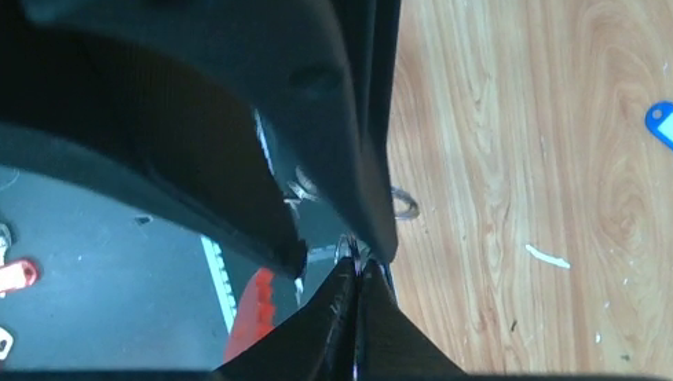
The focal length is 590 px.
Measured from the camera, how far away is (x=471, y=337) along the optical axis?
426 mm

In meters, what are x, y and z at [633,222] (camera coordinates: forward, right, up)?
(0.381, 0.199, -0.021)

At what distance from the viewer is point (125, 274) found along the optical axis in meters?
0.466

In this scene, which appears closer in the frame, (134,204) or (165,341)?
(134,204)

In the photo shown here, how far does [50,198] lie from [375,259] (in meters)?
0.392

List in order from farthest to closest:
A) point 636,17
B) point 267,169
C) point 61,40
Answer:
point 636,17
point 267,169
point 61,40

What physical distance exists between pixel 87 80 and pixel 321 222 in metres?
0.316

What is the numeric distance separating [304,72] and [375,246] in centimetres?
6.6

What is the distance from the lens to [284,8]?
62 millimetres

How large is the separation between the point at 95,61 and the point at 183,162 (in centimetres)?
2.5

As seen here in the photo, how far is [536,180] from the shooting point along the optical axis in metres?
0.387

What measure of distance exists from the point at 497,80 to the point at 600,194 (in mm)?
103

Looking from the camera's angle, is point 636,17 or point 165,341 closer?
point 636,17

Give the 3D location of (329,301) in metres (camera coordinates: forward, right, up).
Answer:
(0.109, -0.001, -0.020)

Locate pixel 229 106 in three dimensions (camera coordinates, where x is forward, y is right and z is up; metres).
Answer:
(0.140, -0.025, 0.020)

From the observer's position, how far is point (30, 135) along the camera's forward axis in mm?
88

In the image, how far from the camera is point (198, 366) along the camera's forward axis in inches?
18.76

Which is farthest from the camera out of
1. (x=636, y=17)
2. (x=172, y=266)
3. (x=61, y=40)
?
(x=172, y=266)

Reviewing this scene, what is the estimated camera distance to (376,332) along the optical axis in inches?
3.68

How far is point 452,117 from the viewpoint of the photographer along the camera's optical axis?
1.273 ft

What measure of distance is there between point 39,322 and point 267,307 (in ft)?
0.647

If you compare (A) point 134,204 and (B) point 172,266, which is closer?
(A) point 134,204

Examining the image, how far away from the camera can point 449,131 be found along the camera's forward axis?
391 millimetres
